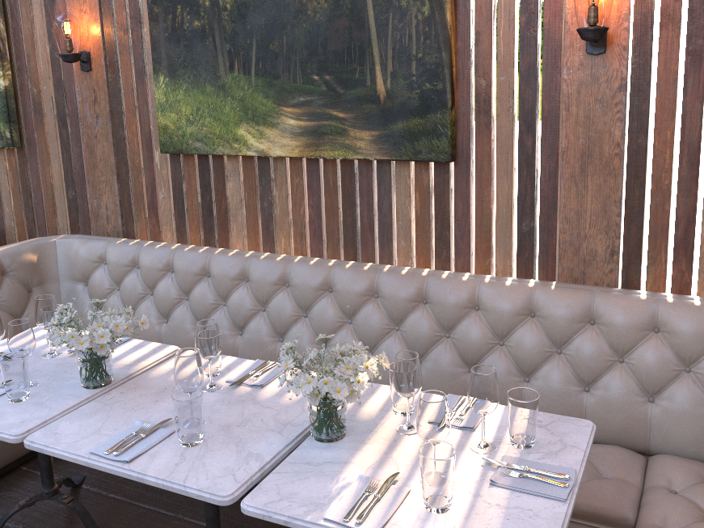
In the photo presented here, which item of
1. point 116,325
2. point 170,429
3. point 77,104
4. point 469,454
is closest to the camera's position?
point 469,454

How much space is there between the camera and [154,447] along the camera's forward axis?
7.19 feet

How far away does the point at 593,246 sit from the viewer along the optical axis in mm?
2973

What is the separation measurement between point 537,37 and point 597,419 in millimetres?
1546

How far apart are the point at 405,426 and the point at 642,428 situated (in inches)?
43.1

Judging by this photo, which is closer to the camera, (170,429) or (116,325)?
(170,429)

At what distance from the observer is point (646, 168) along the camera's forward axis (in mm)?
2805

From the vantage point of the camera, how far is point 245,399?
8.12 ft

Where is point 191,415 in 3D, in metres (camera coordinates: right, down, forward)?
(-0.47, 0.44, 2.15)

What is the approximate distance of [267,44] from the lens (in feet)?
11.0

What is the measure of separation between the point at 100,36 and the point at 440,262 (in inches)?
89.1

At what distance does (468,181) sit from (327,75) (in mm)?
812

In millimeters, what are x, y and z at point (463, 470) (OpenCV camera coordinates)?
(308, 566, 2004)

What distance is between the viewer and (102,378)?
2603 mm

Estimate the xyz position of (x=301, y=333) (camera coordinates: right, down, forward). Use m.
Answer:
(-0.24, 0.33, 3.42)

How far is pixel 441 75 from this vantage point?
301cm

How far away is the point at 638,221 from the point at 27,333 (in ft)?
7.77

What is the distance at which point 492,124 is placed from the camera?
3.06 meters

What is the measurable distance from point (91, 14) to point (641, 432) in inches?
135

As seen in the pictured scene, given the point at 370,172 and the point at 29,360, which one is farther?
the point at 370,172

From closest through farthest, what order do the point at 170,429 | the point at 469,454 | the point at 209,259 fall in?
1. the point at 469,454
2. the point at 170,429
3. the point at 209,259

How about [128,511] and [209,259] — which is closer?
[128,511]

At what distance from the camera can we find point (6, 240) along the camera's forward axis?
470 centimetres
